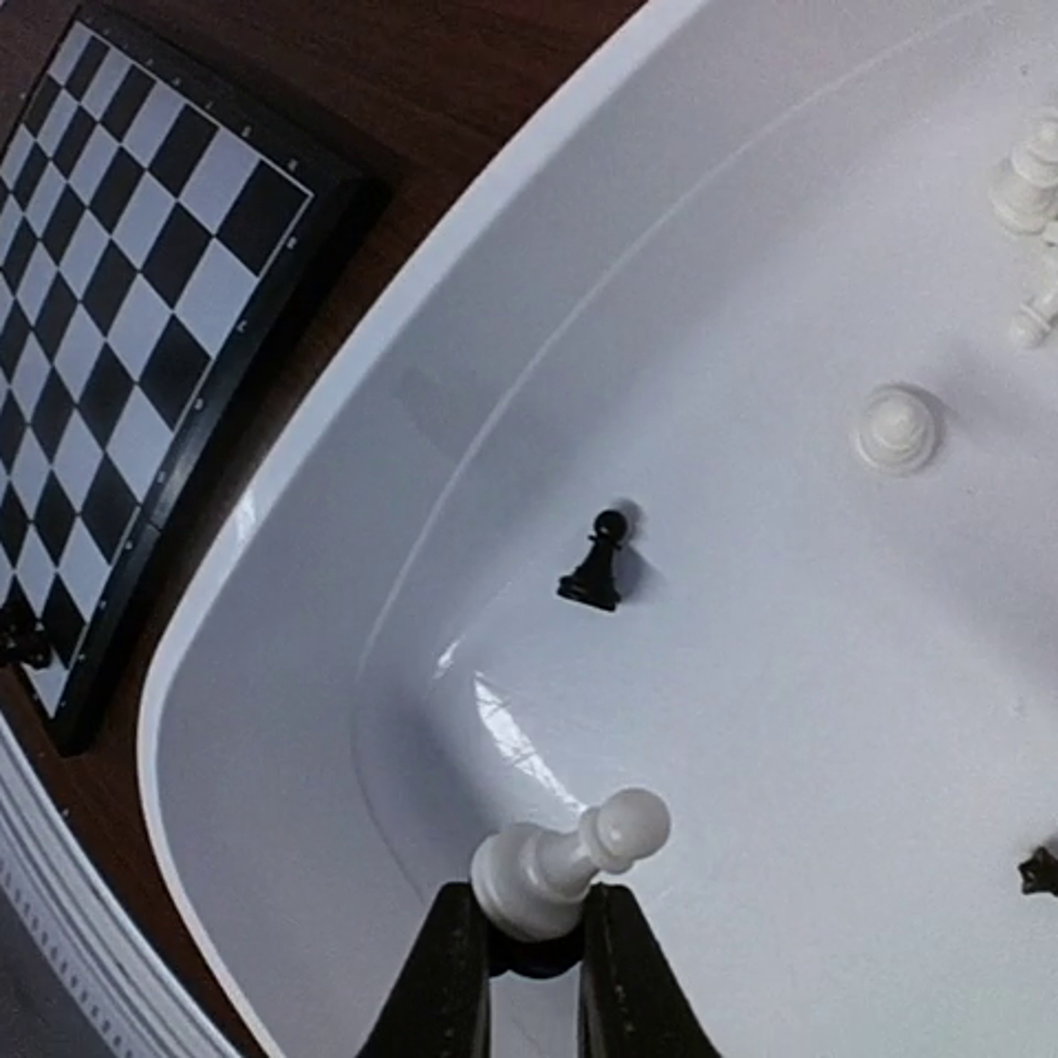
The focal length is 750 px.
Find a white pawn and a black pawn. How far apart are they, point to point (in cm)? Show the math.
White pawn: pixel (534, 871), depth ≈ 8.5 cm
Black pawn: pixel (587, 585), depth ≈ 17.9 cm
Difference in the image plane ≈ 3.1 cm
Depth difference = 17.9 − 8.5 = 9.4 cm
Total distance = √(difference in the image plane² + depth difference²) = √(3.1² + 9.4²) = 9.9 cm
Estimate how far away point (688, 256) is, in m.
0.152
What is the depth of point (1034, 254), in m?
0.138
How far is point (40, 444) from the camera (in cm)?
28.2
